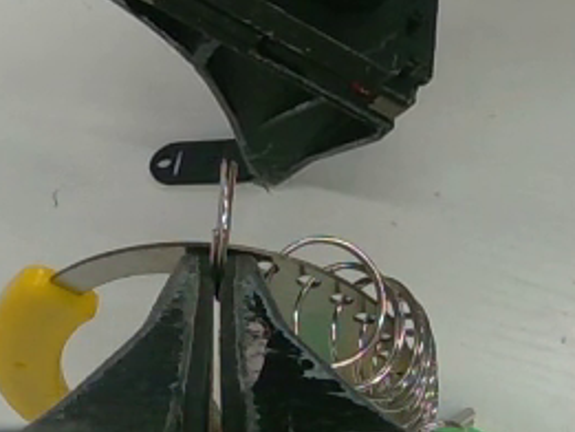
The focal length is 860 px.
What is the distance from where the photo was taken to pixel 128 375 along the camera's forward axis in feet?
0.305

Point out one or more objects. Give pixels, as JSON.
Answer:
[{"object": "keyring", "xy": [113, 270]}]

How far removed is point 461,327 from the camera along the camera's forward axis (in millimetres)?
291

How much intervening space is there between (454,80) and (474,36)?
29mm

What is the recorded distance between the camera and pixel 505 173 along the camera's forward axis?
1.080 feet

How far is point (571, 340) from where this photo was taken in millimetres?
284

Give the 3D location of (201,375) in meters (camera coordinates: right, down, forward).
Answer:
(-0.009, 0.017, 0.095)

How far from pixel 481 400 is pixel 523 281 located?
0.047 metres

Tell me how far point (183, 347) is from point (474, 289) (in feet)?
0.697

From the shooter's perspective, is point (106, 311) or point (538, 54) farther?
point (538, 54)

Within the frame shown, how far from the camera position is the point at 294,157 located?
31.1cm

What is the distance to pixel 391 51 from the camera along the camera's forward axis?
0.821ft

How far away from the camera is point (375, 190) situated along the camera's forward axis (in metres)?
0.331

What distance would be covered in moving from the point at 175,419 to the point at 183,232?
251mm

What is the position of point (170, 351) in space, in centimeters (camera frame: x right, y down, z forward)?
(-1.4, 1.6, 10.0)

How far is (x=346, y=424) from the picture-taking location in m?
0.081
